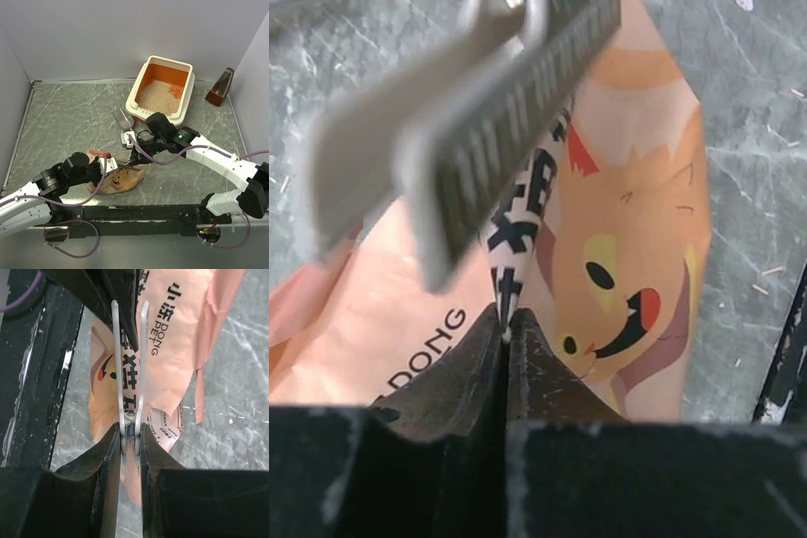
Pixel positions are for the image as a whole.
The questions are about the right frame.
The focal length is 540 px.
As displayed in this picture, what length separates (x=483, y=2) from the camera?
0.098 metres

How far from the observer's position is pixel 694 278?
8.19 inches

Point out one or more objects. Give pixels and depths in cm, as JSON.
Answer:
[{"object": "toothed metal clip", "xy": [496, 99], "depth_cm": 7.5}]

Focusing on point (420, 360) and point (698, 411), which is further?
point (698, 411)

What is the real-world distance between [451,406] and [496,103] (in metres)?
0.044

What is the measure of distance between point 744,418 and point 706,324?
0.047 meters

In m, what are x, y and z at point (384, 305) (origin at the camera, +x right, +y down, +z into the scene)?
(-0.048, 0.012, 0.171)

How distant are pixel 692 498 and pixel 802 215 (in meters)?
0.273

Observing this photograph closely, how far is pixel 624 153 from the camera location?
189 millimetres

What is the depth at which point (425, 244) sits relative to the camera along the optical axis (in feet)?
0.199

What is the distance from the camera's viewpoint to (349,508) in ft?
0.108

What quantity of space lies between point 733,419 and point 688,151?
13.8 cm

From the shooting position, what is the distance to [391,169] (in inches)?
3.02

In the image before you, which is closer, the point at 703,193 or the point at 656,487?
the point at 656,487

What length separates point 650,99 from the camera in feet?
0.623

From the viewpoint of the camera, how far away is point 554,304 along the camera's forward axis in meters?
0.169

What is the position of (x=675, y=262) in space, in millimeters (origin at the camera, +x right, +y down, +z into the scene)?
(51, -2, 202)

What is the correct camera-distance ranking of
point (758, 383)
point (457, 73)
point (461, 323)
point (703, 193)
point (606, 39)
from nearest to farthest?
1. point (457, 73)
2. point (606, 39)
3. point (461, 323)
4. point (703, 193)
5. point (758, 383)
